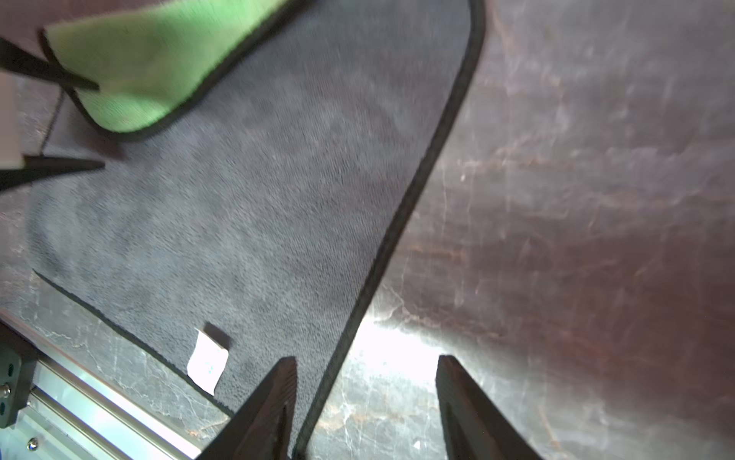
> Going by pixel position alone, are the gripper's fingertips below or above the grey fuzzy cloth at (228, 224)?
In the camera image, the gripper's fingertips are below the grey fuzzy cloth at (228, 224).
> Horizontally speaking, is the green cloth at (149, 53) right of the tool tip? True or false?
false
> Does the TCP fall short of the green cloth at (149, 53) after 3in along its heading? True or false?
true
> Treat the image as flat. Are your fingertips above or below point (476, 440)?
In the image, the fingertips are above point (476, 440).
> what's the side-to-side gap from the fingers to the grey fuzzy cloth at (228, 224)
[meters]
Estimate: 0.096m to the left.
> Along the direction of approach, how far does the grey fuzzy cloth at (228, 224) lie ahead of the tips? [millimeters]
99mm or so.
